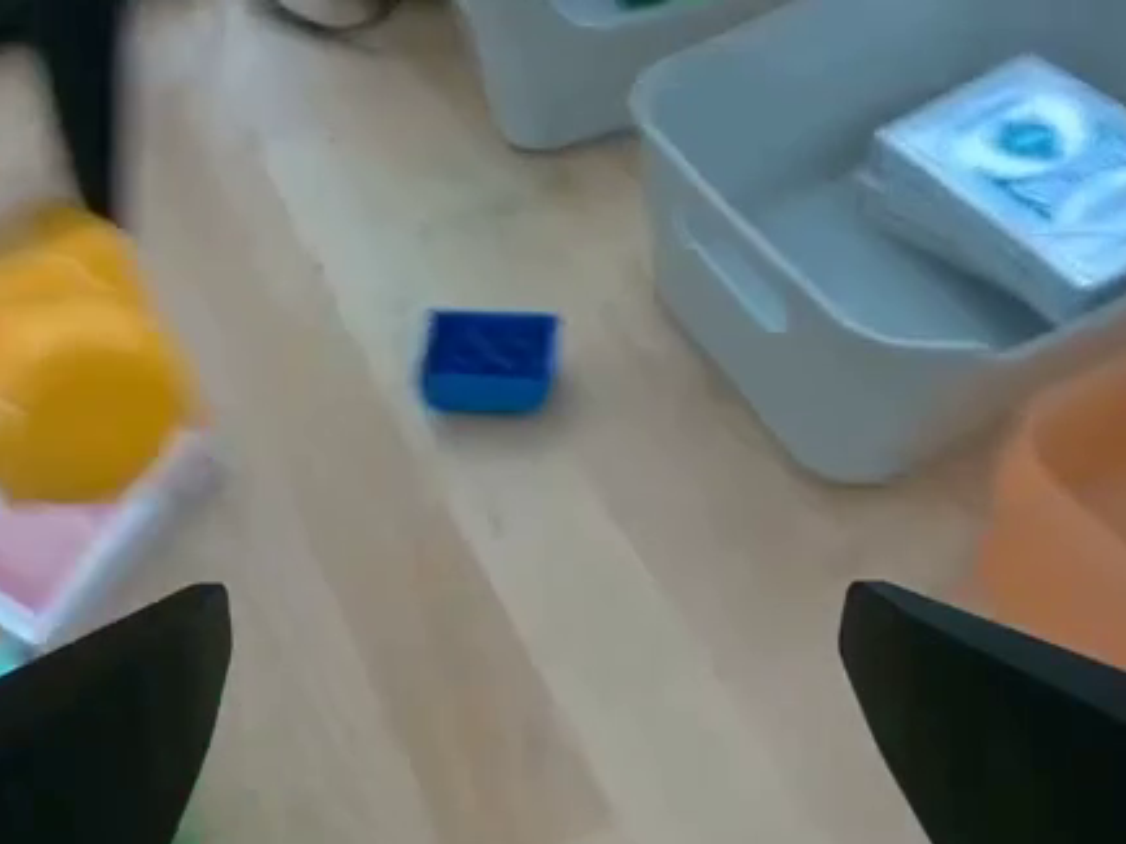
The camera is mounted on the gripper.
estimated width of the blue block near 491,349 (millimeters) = 47
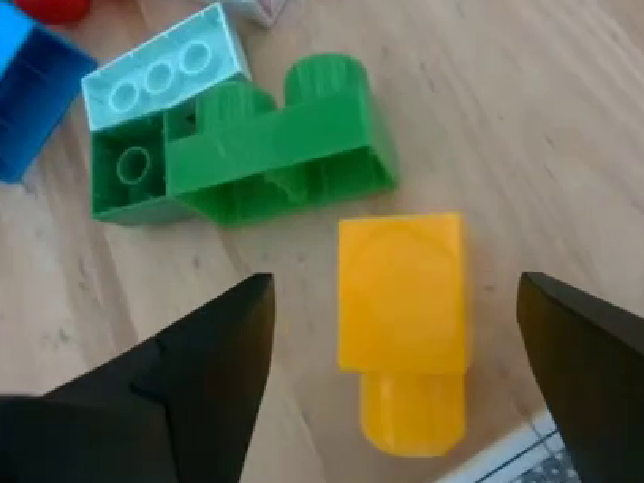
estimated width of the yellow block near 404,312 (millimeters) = 30
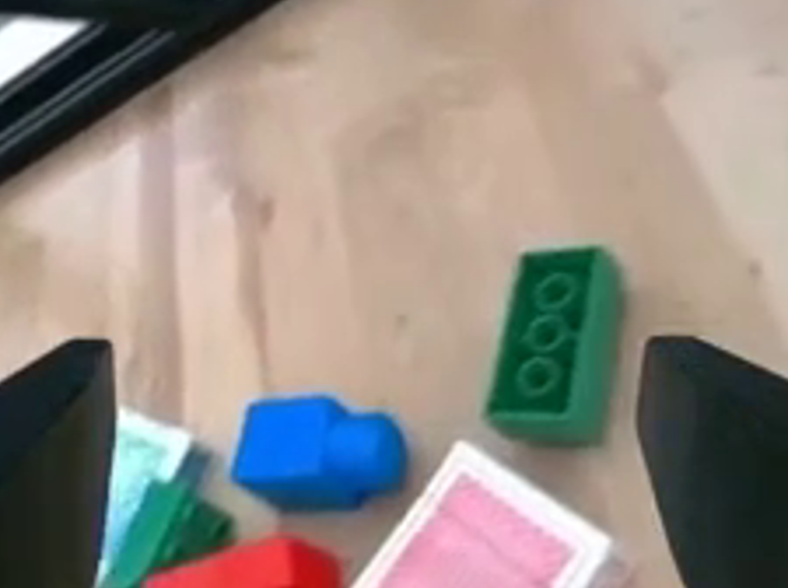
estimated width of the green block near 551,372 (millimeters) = 37
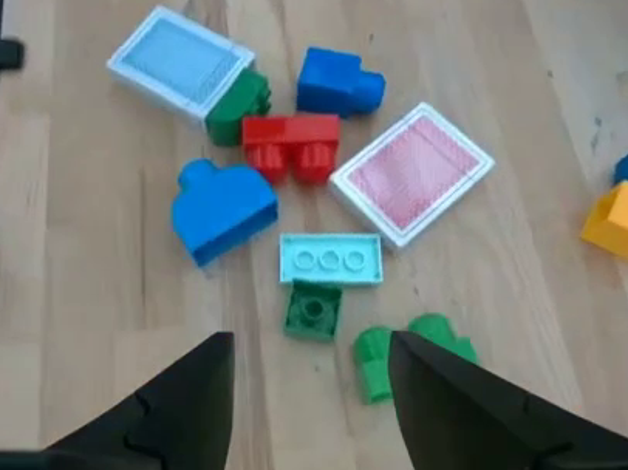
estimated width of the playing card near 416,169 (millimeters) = 64
